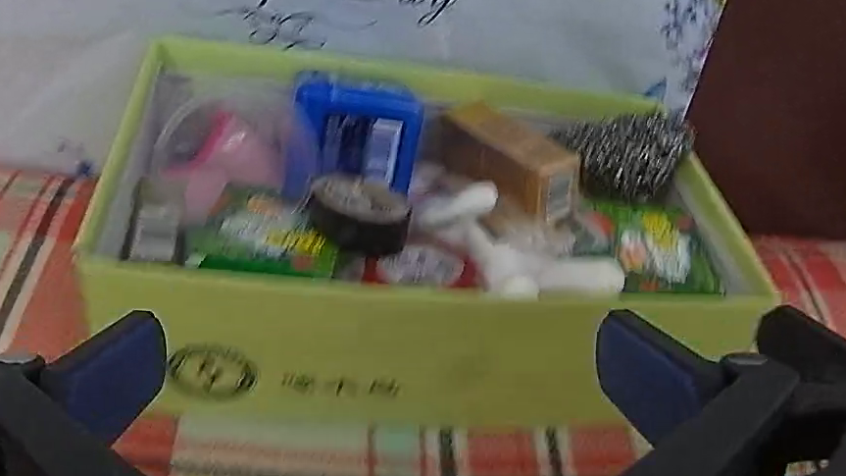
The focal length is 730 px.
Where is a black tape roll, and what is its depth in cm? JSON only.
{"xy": [360, 213], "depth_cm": 30.5}
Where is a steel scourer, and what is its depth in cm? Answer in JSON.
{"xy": [630, 149], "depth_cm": 35.5}
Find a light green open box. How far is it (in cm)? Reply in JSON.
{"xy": [487, 343], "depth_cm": 26.2}
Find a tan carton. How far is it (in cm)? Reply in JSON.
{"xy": [516, 163], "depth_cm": 32.9}
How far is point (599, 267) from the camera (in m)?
0.265
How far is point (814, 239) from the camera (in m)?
0.483
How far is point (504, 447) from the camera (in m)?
0.300
